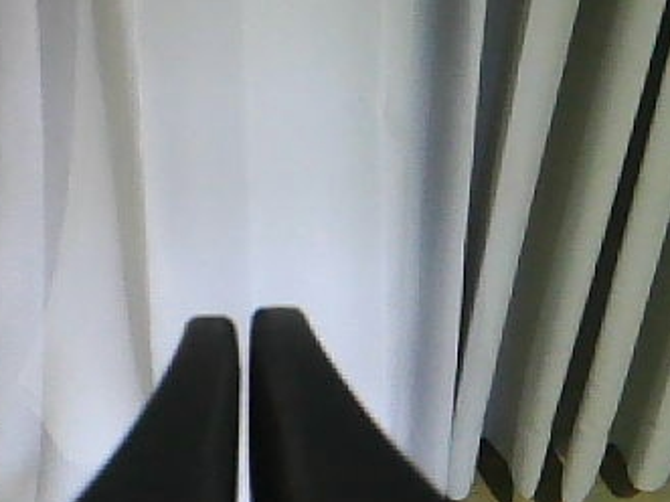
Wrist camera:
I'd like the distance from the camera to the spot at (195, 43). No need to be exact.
79 cm

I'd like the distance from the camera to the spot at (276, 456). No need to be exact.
9 cm

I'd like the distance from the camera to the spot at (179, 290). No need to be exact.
88 cm

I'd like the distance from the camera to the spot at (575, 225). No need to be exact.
109 cm

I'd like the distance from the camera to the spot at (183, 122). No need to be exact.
81 cm

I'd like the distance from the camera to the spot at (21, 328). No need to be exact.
92 cm

